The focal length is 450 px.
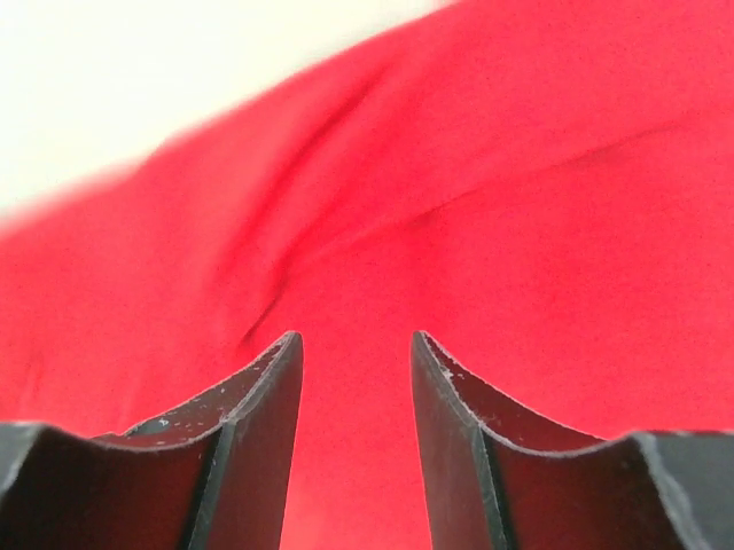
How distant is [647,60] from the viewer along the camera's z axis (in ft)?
0.701

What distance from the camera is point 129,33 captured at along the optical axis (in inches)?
12.56

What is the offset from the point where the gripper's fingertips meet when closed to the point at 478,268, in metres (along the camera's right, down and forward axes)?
(0.064, -0.026, 0.095)

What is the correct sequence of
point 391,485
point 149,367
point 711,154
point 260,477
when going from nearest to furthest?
point 260,477, point 711,154, point 391,485, point 149,367

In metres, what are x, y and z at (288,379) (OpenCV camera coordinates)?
(-0.020, 0.026, 0.115)

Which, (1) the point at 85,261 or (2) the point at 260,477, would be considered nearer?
(2) the point at 260,477

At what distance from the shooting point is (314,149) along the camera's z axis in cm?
27.1

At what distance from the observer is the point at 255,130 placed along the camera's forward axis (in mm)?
286

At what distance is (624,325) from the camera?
22.2 cm

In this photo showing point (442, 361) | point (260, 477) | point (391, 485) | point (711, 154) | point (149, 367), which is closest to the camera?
point (260, 477)

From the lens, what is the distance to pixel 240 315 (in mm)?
290

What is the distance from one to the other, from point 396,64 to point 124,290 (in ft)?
0.785

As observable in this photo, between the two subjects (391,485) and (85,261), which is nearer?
(391,485)

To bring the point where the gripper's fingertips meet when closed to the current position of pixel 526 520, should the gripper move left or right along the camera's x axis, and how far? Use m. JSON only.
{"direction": "right", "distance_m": 0.023}

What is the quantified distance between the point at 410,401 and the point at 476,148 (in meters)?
0.144

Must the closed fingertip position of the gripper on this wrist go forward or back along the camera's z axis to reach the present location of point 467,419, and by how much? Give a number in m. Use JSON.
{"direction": "back", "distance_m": 0.070}

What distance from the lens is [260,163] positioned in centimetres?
28.5

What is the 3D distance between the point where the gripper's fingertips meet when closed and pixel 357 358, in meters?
0.120

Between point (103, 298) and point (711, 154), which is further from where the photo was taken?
point (103, 298)

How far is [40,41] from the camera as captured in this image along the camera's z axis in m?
0.346

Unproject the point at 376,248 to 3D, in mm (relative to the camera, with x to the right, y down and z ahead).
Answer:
(6, -18, 262)

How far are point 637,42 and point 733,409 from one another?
18.0 cm

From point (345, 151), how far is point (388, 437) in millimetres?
167

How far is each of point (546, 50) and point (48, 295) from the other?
1.233 feet

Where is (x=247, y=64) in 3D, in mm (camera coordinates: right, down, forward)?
(-78, -139, 289)

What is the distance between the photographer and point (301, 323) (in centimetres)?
27.7
